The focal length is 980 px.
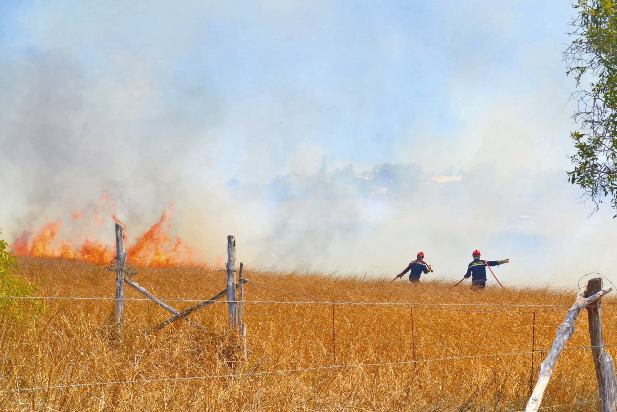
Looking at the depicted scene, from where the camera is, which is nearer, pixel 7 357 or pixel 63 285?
pixel 7 357

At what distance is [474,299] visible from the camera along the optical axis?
31.2 m

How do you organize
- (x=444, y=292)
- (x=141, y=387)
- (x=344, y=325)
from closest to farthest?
(x=141, y=387) < (x=344, y=325) < (x=444, y=292)

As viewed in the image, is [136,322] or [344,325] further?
[344,325]

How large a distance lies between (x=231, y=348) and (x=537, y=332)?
356 inches

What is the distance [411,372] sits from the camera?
44.1 feet

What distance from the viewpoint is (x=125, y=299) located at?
1274 cm

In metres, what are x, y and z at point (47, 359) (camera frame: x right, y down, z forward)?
(-3.04, 1.78, 11.36)

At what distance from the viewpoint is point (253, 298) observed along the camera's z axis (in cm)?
2656

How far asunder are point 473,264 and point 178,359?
1056 inches

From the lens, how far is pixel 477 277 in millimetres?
38844

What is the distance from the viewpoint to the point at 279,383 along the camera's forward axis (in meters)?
12.2

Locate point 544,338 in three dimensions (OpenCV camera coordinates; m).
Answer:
(4.92, 2.75, 20.36)

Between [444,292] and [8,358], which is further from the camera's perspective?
[444,292]

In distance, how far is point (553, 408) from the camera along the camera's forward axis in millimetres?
12109

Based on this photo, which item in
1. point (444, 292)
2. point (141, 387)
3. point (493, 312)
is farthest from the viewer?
point (444, 292)

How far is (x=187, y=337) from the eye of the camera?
14.8 metres

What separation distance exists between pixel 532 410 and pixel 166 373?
5790mm

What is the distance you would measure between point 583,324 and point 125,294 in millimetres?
12587

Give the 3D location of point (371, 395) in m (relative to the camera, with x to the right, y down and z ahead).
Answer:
(0.71, 2.13, 10.97)

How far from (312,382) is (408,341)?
654 cm

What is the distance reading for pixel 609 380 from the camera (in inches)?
416

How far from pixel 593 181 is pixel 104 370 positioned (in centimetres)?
1380
